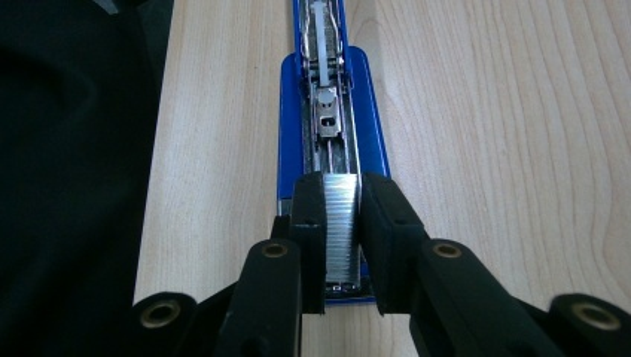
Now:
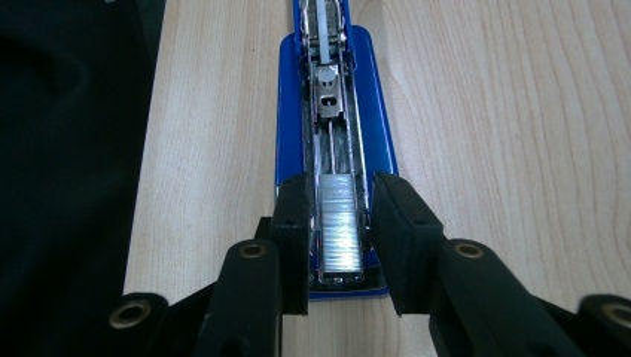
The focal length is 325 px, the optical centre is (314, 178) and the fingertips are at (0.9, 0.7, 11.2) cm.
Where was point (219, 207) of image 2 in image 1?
[224, 218]
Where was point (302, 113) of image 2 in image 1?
[303, 131]
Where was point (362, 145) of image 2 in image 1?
[359, 161]
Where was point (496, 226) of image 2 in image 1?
[483, 237]
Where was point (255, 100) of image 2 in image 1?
[257, 116]
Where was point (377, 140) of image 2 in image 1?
[373, 156]
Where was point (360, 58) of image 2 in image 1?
[357, 79]
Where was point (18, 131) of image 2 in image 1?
[29, 144]
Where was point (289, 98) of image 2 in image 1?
[290, 116]
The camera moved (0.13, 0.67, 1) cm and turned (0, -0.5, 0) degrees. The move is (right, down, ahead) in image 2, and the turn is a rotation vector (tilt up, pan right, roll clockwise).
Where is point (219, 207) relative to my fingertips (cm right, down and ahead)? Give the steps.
In image 1: (224, 218)
Lens distortion: small
With the camera's turn undone = (224, 218) rotated by (0, 0.5, 0) degrees = (227, 218)
Parallax in y = 218 - 207 = 11 px
Pixels from centre = 218 - 178 = 40 px
Depth = (focal length · move down - pixels from centre · move ahead) / parallax = (325 · 0.67 - 40 · 1) / 11 = (217.75 - 40) / 11 = 177.75 / 11 = 16.2 cm
Right of the camera = (x - centre x) · depth / focal length = (219 - 314) · 16.2 / 325 = -4.7 cm
Down from the camera = (y - centre y) · depth / focal length = (207 - 178) · 16.2 / 325 = 1.4 cm
Offset = (right, down, depth) - fingertips = (-4.7, 1.4, 16.2) - (0.9, 0.7, 11.2) = (-5.6, 0.7, 5.0) cm
Between the fingers? no
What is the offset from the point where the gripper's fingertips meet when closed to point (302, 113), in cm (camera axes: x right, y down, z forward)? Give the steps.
In image 1: (303, 131)
Lens distortion: small
With the camera's turn undone = (303, 131) rotated by (0, 0.5, 0) degrees = (306, 131)
Parallax in y = 131 - 113 = 18 px
Pixels from centre = 131 - 178 = -47 px
Depth = (focal length · move down - pixels from centre · move ahead) / parallax = (325 · 0.67 - (-47) · 1) / 18 = (217.75 - (-47)) / 18 = 264.75 / 18 = 14.7 cm
Right of the camera = (x - centre x) · depth / focal length = (302 - 314) · 14.7 / 325 = -0.5 cm
Down from the camera = (y - centre y) · depth / focal length = (113 - 178) · 14.7 / 325 = -2.9 cm
Offset = (right, down, depth) - fingertips = (-0.5, -2.9, 14.7) - (0.9, 0.7, 11.2) = (-1.4, -3.6, 3.5) cm
Between the fingers? no
